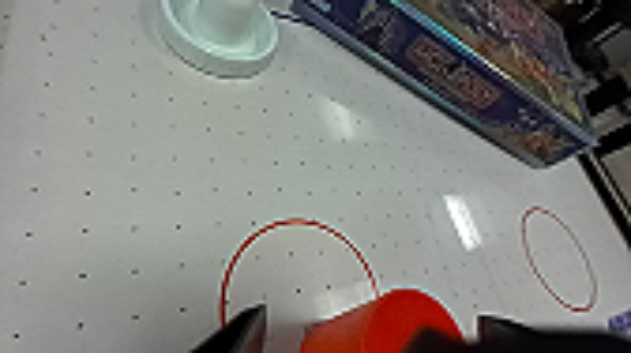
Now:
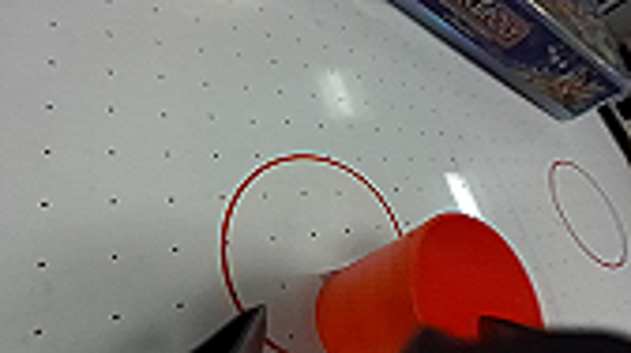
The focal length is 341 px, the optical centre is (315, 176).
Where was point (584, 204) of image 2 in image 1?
[554, 250]
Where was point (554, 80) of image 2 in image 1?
[525, 136]
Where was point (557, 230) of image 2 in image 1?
[526, 277]
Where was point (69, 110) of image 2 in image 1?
[102, 194]
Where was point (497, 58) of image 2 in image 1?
[474, 117]
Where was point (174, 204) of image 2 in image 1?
[184, 268]
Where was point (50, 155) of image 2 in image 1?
[87, 233]
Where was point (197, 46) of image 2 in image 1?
[204, 126]
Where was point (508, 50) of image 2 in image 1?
[483, 110]
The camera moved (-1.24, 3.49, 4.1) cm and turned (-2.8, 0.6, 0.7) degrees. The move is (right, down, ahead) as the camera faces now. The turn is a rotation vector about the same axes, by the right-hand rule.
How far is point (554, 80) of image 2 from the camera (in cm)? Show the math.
In image 1: (525, 136)
Lens distortion: small
With the camera's turn undone = (525, 136) rotated by (2.8, -0.6, -0.7) degrees = (521, 117)
Shift in y = 117 - 80 = 37 px
Pixels from centre = 117 - 176 = -59 px
Depth = (focal length · move down - pixels from centre · move ahead) / shift = (341 · 3.49 - (-59) · 4.1) / 37 = (1190.09 - (-241.9)) / 37 = 1431.99 / 37 = 38.7 cm
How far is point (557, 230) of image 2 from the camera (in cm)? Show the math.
In image 1: (526, 277)
Lens distortion: small
With the camera's turn undone = (526, 277) rotated by (2.8, -0.6, -0.7) degrees = (520, 256)
Shift in x = 520 - 557 = -37 px
Pixels from centre = 520 - 315 = 205 px
Depth = (focal length · move right - pixels from centre · move ahead) / shift = (341 · (-1.24) - 205 · 4.1) / (-37) = (-422.84 - 840.5) / (-37) = -1263.34 / (-37) = 34.1 cm
